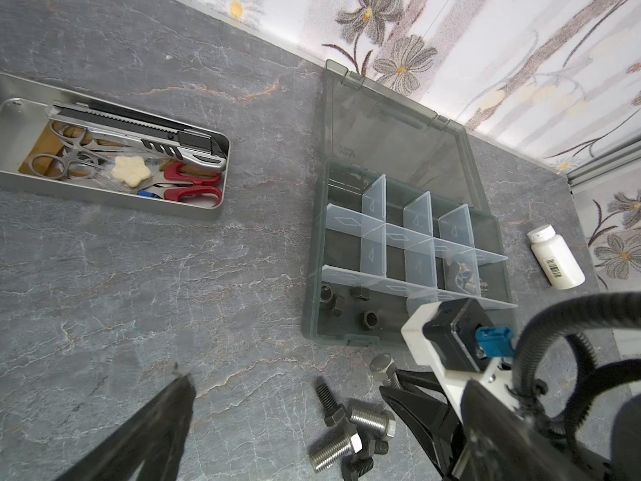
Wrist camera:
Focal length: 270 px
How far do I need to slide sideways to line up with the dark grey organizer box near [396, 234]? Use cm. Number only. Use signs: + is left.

-9.0

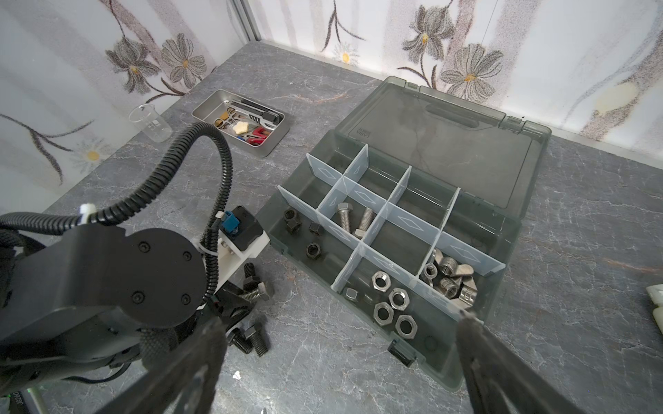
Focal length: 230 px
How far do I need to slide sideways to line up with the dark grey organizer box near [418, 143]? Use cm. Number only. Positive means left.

-14.0

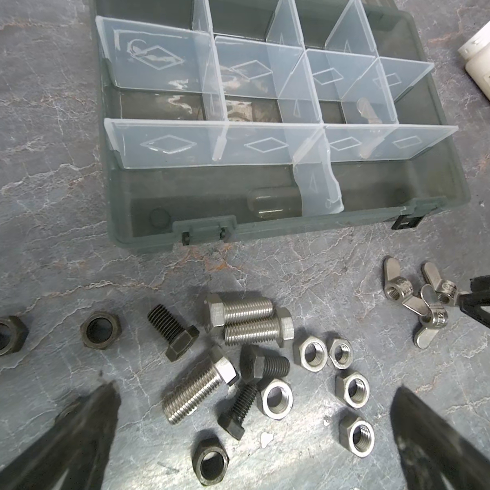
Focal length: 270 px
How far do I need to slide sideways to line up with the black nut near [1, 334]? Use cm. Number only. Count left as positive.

14.7

